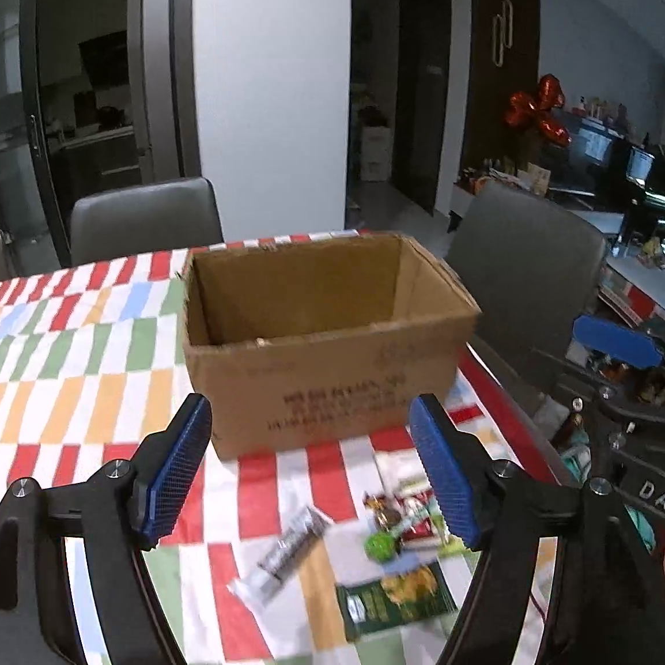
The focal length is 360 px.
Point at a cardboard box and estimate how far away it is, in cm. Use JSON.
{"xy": [306, 343], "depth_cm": 23.5}
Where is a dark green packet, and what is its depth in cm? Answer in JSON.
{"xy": [383, 603], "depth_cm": 19.4}
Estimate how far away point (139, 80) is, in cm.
119.2
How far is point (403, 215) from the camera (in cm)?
276.6
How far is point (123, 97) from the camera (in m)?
2.673
